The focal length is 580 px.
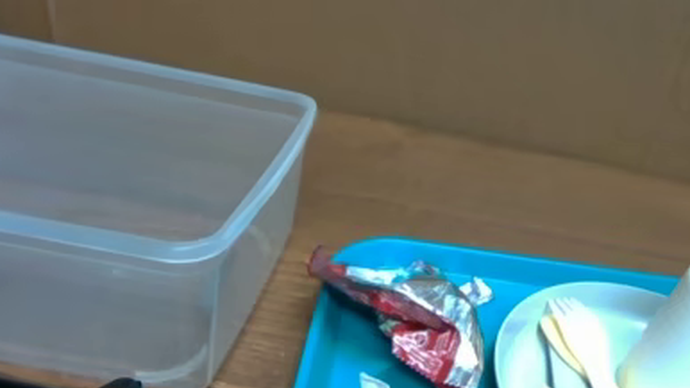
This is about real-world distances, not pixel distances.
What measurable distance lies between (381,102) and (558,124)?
186 millimetres

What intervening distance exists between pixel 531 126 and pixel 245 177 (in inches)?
12.48

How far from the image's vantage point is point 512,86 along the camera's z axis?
573mm

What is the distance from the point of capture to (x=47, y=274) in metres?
0.258

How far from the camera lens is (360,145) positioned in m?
0.563

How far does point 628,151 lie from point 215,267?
1.596 feet

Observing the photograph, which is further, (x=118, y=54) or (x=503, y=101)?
(x=118, y=54)

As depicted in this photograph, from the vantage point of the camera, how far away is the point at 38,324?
283mm

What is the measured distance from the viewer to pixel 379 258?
39.3 centimetres

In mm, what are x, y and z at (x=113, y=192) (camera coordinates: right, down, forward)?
(-165, -1, 449)

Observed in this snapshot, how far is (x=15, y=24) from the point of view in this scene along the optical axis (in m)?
0.661

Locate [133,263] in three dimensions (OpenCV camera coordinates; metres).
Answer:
(-0.082, 0.027, 0.241)

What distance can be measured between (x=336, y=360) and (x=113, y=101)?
234 mm

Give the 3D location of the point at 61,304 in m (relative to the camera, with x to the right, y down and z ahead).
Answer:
(-0.121, 0.048, 0.270)

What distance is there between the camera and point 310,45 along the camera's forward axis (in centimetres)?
60.1

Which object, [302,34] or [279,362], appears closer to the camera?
[279,362]

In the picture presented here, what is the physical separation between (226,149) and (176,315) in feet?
0.571

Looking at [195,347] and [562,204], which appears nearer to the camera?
[195,347]

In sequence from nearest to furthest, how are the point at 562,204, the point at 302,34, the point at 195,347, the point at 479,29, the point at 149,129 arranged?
1. the point at 195,347
2. the point at 149,129
3. the point at 562,204
4. the point at 479,29
5. the point at 302,34

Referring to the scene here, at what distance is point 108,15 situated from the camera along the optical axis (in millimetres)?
633

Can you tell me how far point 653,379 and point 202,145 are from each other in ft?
1.040

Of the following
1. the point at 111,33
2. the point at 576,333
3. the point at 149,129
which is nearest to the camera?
the point at 576,333

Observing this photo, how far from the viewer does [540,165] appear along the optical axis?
56.9 cm
